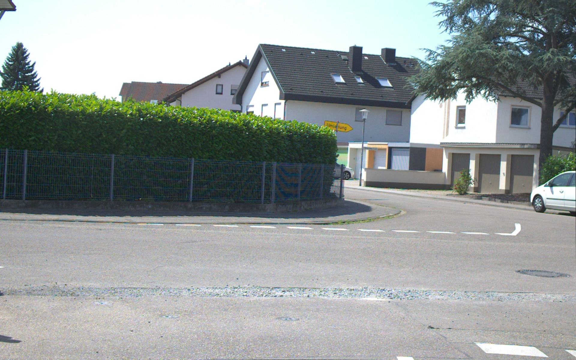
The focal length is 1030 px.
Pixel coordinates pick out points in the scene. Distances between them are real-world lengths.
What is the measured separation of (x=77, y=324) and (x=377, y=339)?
253 centimetres

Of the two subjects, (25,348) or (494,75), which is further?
(494,75)

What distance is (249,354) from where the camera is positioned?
7.76m

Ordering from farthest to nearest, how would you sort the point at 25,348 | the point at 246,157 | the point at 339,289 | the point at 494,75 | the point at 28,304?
the point at 494,75, the point at 246,157, the point at 339,289, the point at 28,304, the point at 25,348

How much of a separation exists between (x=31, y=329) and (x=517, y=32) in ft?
140

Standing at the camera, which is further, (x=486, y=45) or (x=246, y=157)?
(x=486, y=45)

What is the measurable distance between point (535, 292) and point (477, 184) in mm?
36804

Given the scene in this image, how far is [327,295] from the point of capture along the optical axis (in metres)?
11.0

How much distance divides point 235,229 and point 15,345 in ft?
37.8

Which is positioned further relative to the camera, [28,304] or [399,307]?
[399,307]

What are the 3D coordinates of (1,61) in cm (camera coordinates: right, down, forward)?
(-1008, -406, 3644)

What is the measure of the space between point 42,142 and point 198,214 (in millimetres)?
3796

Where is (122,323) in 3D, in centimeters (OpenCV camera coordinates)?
(-140, 125, 881)

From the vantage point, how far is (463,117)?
228 feet

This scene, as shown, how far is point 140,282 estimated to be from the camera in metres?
11.3

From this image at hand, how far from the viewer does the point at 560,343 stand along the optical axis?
360 inches

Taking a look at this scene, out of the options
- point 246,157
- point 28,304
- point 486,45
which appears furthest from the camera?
point 486,45

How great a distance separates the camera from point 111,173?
76.8 feet

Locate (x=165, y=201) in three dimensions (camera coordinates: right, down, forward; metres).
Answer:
(-2.82, 0.58, 24.12)

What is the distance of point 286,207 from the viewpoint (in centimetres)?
2643

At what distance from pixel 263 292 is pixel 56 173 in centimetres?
1264

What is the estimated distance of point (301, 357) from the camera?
772 cm

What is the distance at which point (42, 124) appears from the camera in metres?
22.3
